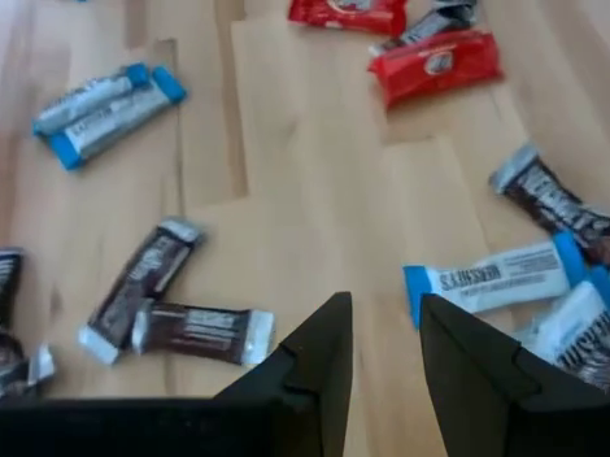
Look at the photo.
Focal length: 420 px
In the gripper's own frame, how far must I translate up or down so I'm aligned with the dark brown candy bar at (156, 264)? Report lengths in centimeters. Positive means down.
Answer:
4.3
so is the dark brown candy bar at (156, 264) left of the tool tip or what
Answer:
yes
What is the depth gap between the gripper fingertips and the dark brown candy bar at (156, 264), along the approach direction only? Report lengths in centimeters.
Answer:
13.0
